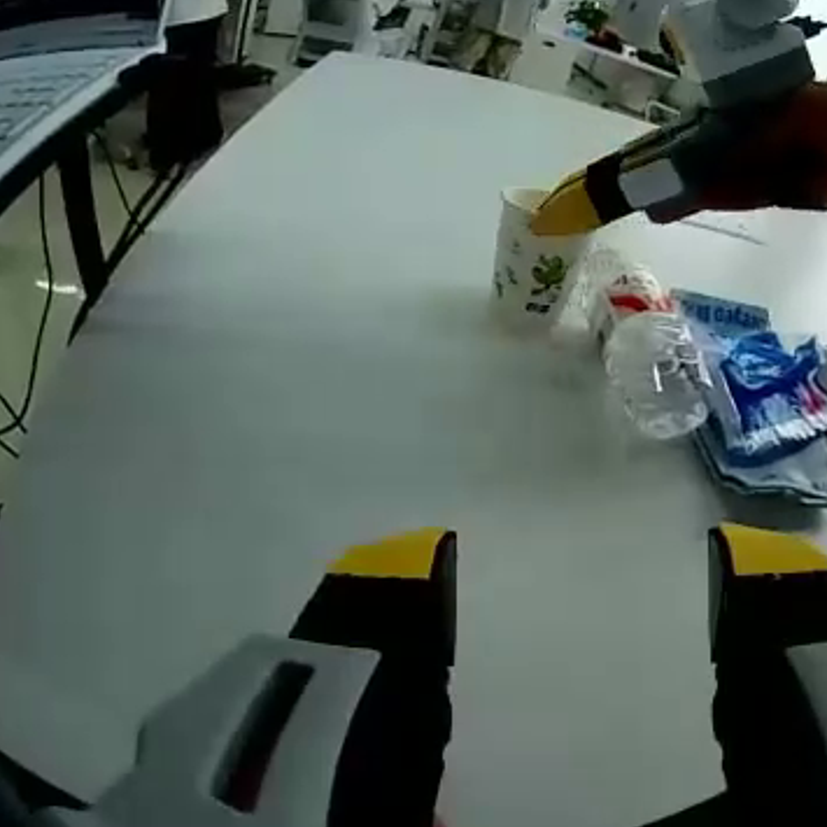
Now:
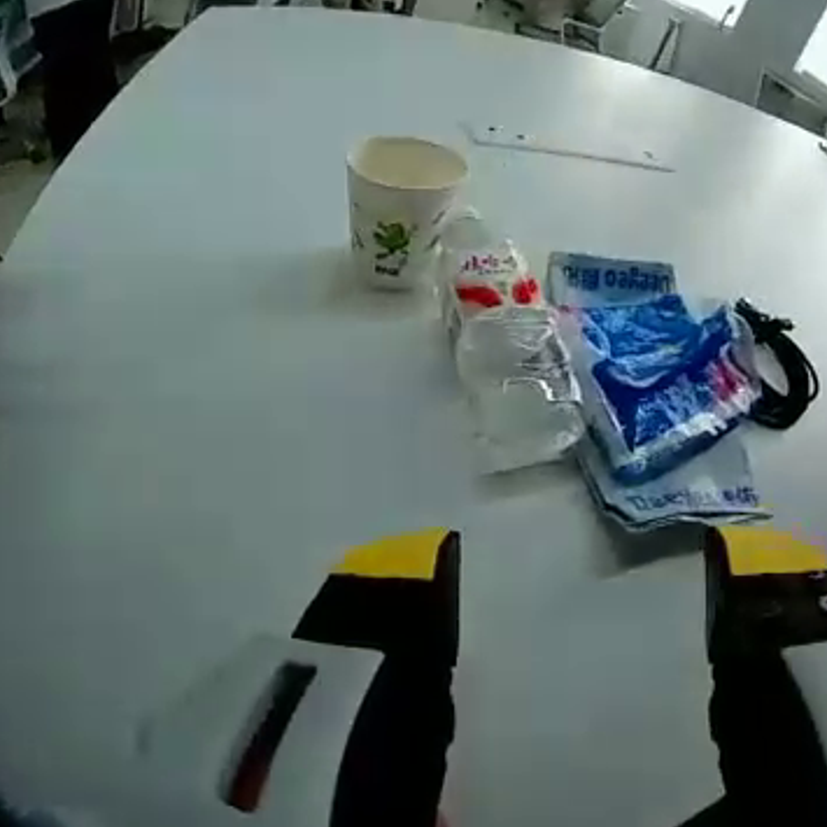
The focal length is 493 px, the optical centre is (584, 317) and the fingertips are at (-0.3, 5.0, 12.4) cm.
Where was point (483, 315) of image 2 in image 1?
[633, 318]
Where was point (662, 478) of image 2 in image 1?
[764, 465]
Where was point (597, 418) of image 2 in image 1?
[718, 407]
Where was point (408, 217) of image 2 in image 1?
[563, 254]
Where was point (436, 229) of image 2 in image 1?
[581, 266]
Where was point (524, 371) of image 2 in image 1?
[665, 363]
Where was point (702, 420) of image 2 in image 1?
[795, 425]
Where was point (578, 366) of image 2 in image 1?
[709, 363]
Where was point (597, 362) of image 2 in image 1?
[723, 360]
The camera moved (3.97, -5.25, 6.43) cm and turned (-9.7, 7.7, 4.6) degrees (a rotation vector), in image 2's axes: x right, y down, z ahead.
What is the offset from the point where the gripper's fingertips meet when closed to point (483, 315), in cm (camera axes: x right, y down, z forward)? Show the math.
Match in image 1: (633, 318)
Lens distortion: small
With the camera's turn undone = (633, 318) rotated by (9.7, -7.7, -4.6) degrees = (563, 233)
Disparity in y = 233 − 315 = -82 px
Pixels from centre = 233 − 317 = -84 px
Depth = (focal length × move down − pixels from centre × move ahead) ÷ disparity = (493 × (-5.25) − (-84) × 6.43) ÷ (-82) = (-2588.25 − (-540.12)) ÷ (-82) = -2048.13 ÷ (-82) = 25.0 cm
Right of the camera = (x − centre x) × depth ÷ focal length = (483 − 584) × 25.0 ÷ 493 = -5.1 cm
Down from the camera = (y − centre y) × depth ÷ focal length = (315 − 317) × 25.0 ÷ 493 = -0.1 cm
Offset = (right, down, depth) − fingertips = (-5.1, -0.1, 25.0) − (-0.3, 5.0, 12.4) = (-4.8, -5.1, 12.6) cm
Would closing now pinch that exact spot? no
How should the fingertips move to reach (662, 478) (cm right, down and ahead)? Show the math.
Match in image 1: (764, 465)
Lens distortion: noticeable, but triangulation still works here
With the camera's turn undone = (764, 465) rotated by (9.7, -7.7, -4.6) degrees = (695, 363)
Disparity in y = 363 − 478 = -115 px
Pixels from centre = 363 − 317 = 46 px
Depth = (focal length × move down − pixels from centre × move ahead) ÷ disparity = (493 × (-5.25) − 46 × 6.43) ÷ (-115) = (-2588.25 − 295.78) ÷ (-115) = -2884.03 ÷ (-115) = 25.1 cm
Right of the camera ≈ 4.2 cm
Down from the camera ≈ 8.6 cm
Offset = (right, down, depth) − fingertips = (4.2, 8.6, 25.1) − (-0.3, 5.0, 12.4) = (4.5, 3.6, 12.7) cm
Would closing now pinch that exact spot? no
